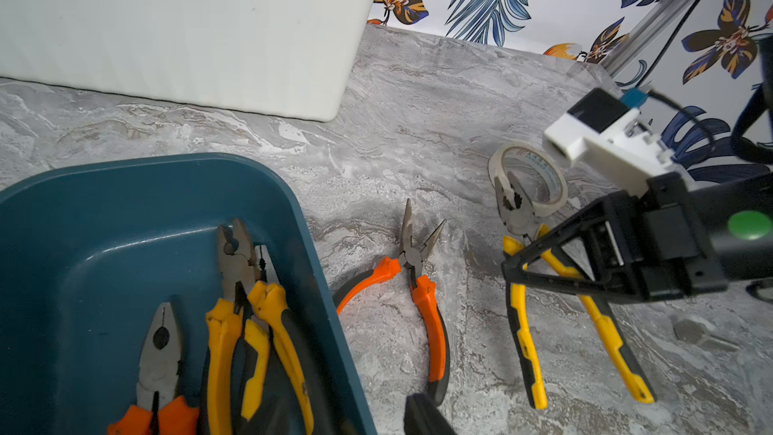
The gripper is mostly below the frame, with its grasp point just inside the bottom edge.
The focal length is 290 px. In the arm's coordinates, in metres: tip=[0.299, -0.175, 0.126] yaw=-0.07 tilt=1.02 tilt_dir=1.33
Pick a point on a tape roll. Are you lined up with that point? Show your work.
Tape roll: at (529, 158)
Spot straight below the gripper: (312, 419)
Gap right in the picture: about 0.268 m
Gap up in the picture: about 0.274 m
Picture right, in the arm's axes = (cos(yaw), sin(yaw)) = (cos(-0.07), sin(-0.07)) = (0.998, -0.070)
Picture up, in the arm's axes = (-sin(yaw), cos(yaw)) = (0.070, 0.998)
Move = gap right * picture right + gap up * picture up = 0.268 * (0.998, -0.070) + 0.274 * (0.070, 0.998) = (0.287, 0.255) m
Goal = tip + move = (0.299, -0.175) + (0.287, 0.255) = (0.586, 0.080) m
Length of the move = sqrt(0.287^2 + 0.255^2) = 0.384 m
Lined up (within 0.02 m)? 0.384 >= 0.02, so no
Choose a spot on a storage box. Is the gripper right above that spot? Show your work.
Storage box: at (83, 213)
Spot straight below the gripper: (312, 419)
Gap right in the picture: about -0.147 m
Gap up in the picture: about 0.104 m
Picture right, in the arm's axes = (cos(yaw), sin(yaw)) = (cos(-0.07), sin(-0.07)) = (0.998, -0.070)
Picture up, in the arm's axes = (-sin(yaw), cos(yaw)) = (0.070, 0.998)
Move = gap right * picture right + gap up * picture up = -0.147 * (0.998, -0.070) + 0.104 * (0.070, 0.998) = (-0.139, 0.114) m
Goal = tip + move = (0.299, -0.175) + (-0.139, 0.114) = (0.160, -0.061) m
Length of the move = sqrt((-0.139)^2 + 0.114^2) = 0.180 m
Lined up (within 0.02 m)? 0.180 >= 0.02, so no
